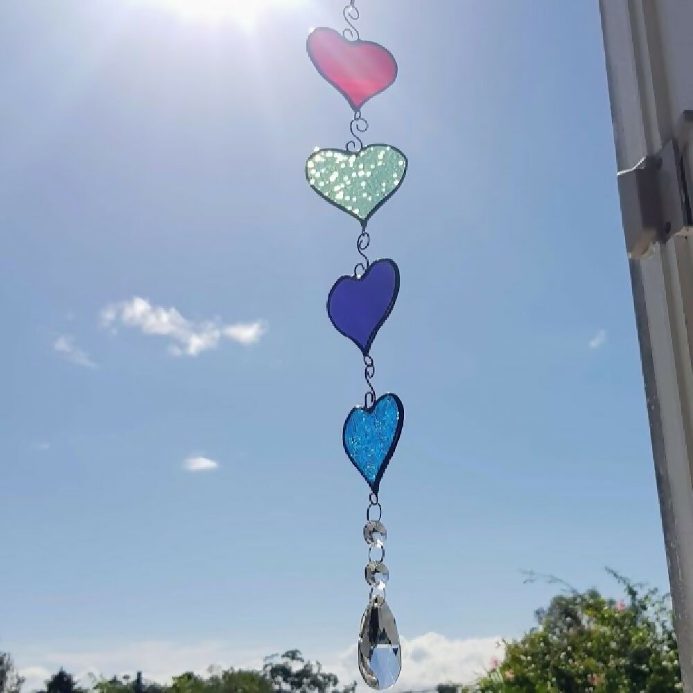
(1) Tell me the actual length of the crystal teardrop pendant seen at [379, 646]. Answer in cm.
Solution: The longest visible dimension of the crystal teardrop pendant seen at [379, 646] is 4.6 cm.
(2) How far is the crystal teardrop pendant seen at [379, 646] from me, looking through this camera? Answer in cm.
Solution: Seen from the camera, the crystal teardrop pendant seen at [379, 646] lies at a depth of 62.6 cm.
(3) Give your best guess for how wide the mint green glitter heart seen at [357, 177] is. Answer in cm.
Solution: The span of the mint green glitter heart seen at [357, 177] from edge to edge is 5.6 cm.
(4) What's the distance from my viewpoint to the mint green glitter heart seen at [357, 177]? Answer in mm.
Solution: The mint green glitter heart seen at [357, 177] has a depth from the camera of 738 mm.
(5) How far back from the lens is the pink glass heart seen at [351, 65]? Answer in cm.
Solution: From where the picture was taken, the pink glass heart seen at [351, 65] is about 75.8 cm away.
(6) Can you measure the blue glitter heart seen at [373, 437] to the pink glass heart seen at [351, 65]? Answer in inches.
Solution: A straight line from the blue glitter heart seen at [373, 437] to the pink glass heart seen at [351, 65] would be 8.9 in long.
